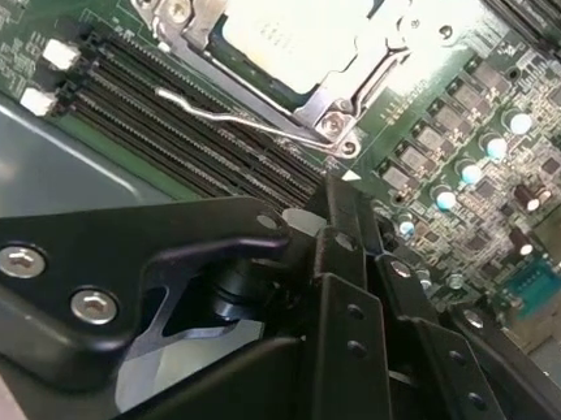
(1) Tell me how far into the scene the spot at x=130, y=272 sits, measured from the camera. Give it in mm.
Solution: 81 mm.
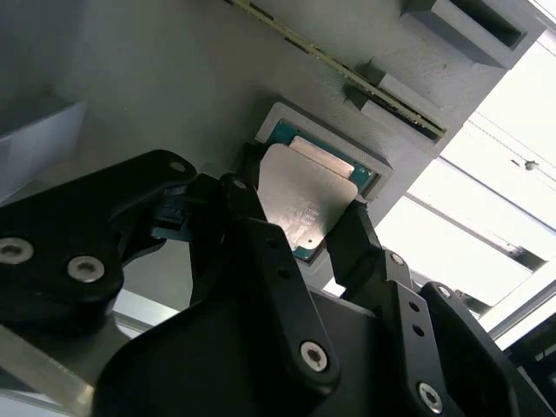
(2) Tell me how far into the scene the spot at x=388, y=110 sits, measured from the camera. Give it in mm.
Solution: 119 mm.
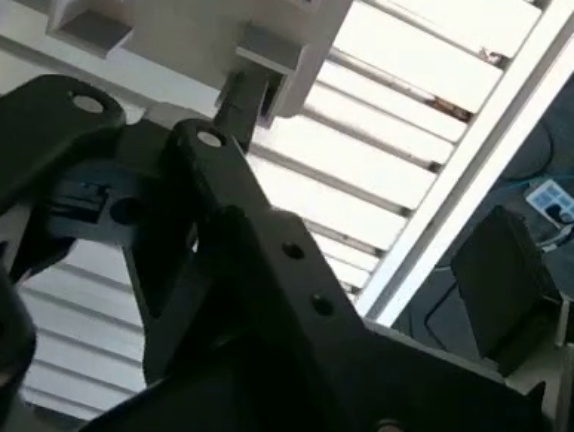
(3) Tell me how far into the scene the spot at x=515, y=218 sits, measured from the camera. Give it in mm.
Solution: 140 mm.
